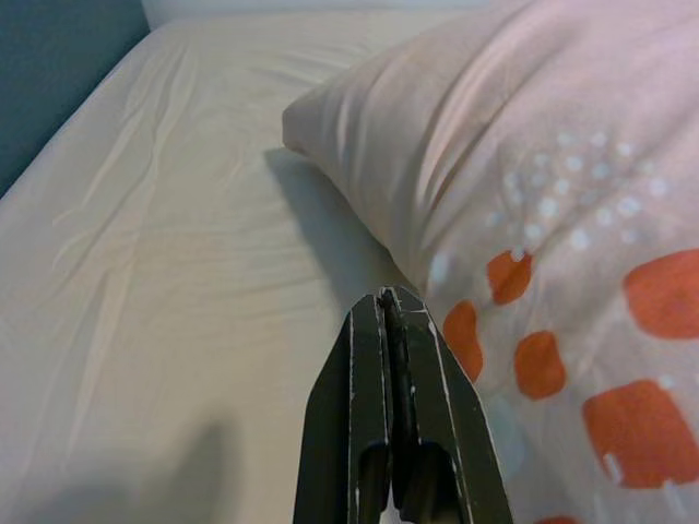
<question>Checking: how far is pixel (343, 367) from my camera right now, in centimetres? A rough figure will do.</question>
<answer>About 8 cm.</answer>
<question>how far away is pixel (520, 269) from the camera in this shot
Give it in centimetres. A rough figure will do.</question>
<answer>It's 18 cm away.</answer>
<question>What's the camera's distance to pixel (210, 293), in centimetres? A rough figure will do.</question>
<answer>Somewhere near 33 cm.</answer>
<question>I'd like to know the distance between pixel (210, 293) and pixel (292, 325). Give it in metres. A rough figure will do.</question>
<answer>Looks like 0.07 m.</answer>
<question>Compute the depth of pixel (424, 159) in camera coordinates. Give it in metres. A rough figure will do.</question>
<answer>The camera is 0.24 m from pixel (424, 159).</answer>
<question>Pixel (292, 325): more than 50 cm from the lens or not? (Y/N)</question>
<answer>N.</answer>
